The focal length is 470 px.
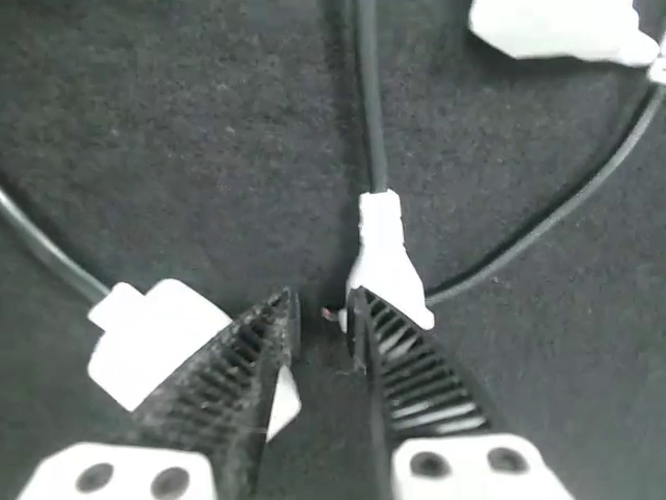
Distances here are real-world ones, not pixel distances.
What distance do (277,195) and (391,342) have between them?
0.051 meters

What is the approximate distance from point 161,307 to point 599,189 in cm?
14.9

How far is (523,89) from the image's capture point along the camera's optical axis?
145 millimetres

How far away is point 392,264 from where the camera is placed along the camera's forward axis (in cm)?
13.4

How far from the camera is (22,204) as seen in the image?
113 millimetres

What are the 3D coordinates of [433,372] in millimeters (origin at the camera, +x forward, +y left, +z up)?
(97, -22, -27)

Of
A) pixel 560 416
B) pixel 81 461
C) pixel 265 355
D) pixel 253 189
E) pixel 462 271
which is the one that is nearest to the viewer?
pixel 81 461

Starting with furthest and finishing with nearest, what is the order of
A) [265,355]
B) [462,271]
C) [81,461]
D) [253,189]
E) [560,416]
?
1. [560,416]
2. [462,271]
3. [253,189]
4. [265,355]
5. [81,461]

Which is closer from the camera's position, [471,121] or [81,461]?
[81,461]

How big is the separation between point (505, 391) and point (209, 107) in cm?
14.3

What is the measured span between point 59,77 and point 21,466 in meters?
0.104

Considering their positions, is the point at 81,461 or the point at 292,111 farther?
the point at 292,111

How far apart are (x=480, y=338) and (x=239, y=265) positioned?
0.090 meters

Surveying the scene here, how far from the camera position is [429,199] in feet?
0.477

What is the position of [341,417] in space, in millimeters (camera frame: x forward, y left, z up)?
(158, -5, -58)

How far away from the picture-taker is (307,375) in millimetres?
149

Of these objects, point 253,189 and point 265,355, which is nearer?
point 265,355

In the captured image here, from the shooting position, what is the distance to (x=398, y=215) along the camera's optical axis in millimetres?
140

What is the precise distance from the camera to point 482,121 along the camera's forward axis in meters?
0.144

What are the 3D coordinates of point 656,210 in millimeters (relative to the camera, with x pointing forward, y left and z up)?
(176, -122, 12)

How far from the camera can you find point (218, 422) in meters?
0.088

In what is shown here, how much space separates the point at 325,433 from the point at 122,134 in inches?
4.35

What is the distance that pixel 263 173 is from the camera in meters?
0.128
